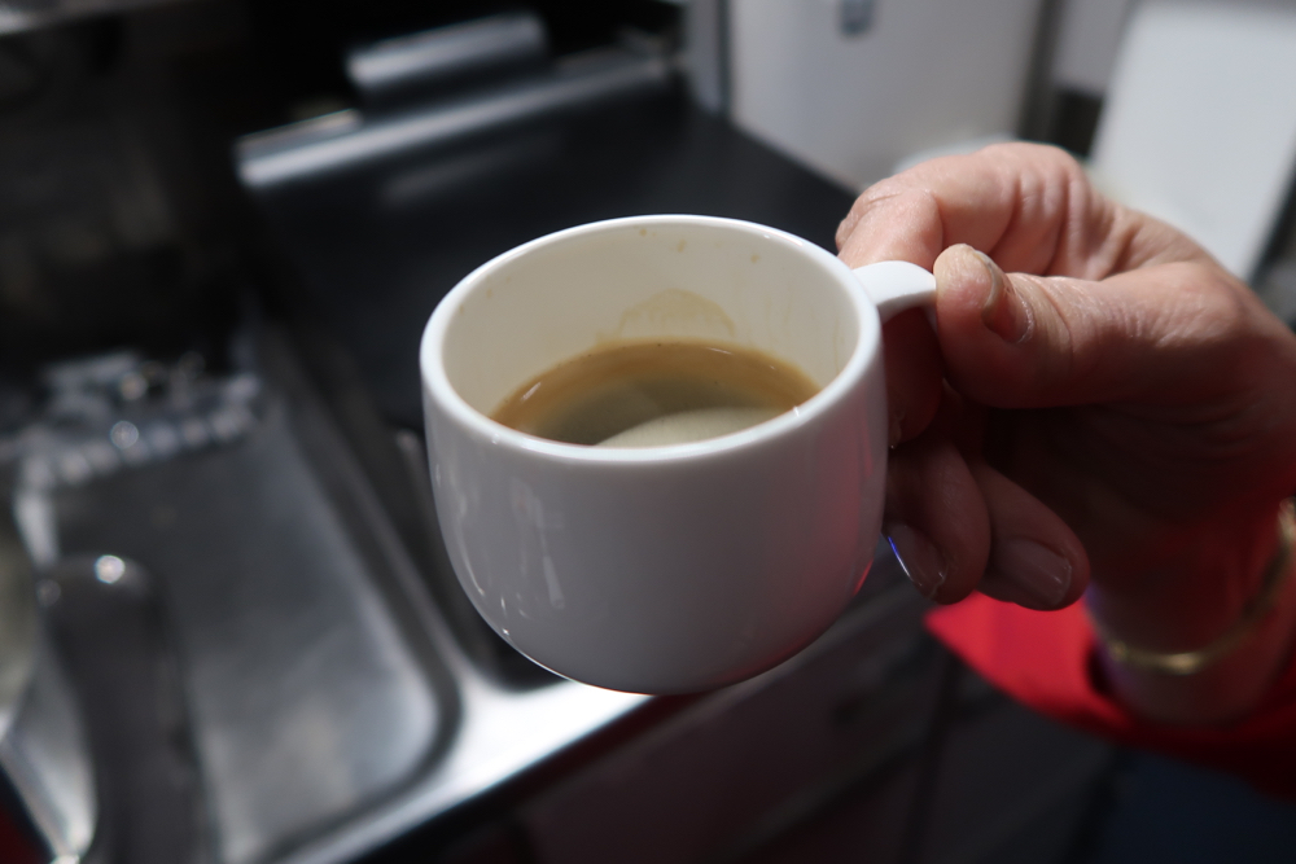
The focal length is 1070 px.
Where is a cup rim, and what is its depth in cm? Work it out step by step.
Pixel: (664, 451)
Endpoints: (423, 369), (878, 338)
Size in the image = sqrt((878 - 423)^2 + (369 - 338)^2) = 456 px
True size ≈ 6.3 cm
Depth = focal length * true size / size in the image = 1070 * 6.3 / 456 = 14.8 cm
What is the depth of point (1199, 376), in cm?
20.3
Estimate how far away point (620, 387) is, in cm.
20.1
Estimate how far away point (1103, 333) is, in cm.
18.8
